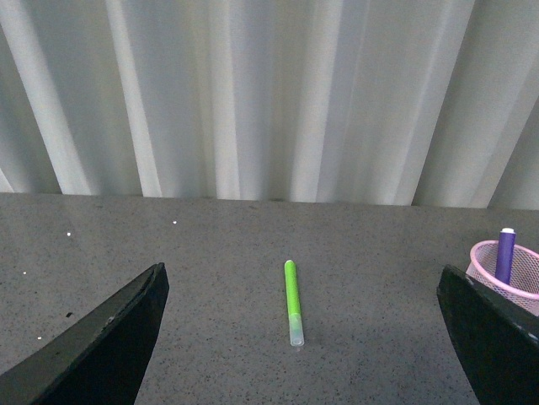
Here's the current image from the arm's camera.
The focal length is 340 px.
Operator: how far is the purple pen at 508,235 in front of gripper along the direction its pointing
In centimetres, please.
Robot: 24.8 cm
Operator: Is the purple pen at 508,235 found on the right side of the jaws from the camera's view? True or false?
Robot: True
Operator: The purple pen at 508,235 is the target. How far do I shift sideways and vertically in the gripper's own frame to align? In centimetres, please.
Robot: Right 27.5 cm; down 15.8 cm
